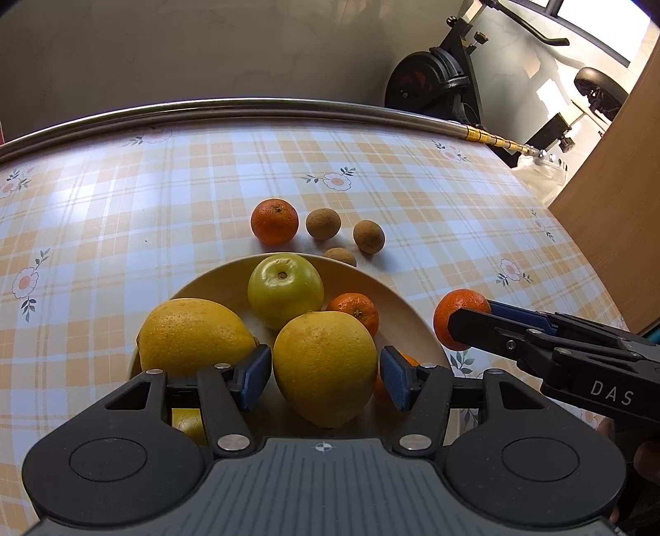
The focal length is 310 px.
(1) Measure the green apple seen at <285, 288> to the point at <233, 252>, straight line. Report lengths in meters. Roughly is fine.
Solution: 0.08
(2) Point to the checked yellow tablecloth.
Solution: <123, 215>
(3) Find the exercise bike. Give the pixel, then the depth in meters.
Solution: <437, 78>, 0.98 m
(4) Calculate the distance from the point at <398, 262> to the point at <117, 156>. Report lengths in meters. Roughly is fine.
Solution: 0.32
(5) Let me know whether the cream plate seen at <405, 308> is farther from the camera than 0.1 m.
Solution: Yes
(6) Which would the camera see as farther away: the point at <373, 192> or the point at <447, 101>?
Solution: point at <447, 101>
